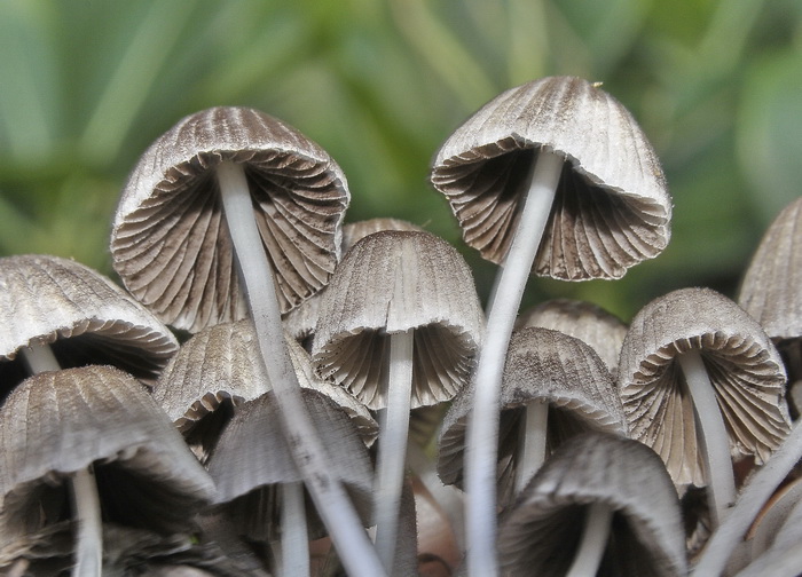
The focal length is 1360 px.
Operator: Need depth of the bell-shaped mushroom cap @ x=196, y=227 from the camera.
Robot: 7.5 centimeters
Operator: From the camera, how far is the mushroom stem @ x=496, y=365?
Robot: 6.4 centimeters
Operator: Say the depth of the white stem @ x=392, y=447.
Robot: 6.6 centimeters
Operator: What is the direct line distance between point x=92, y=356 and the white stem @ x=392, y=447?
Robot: 1.9 centimeters
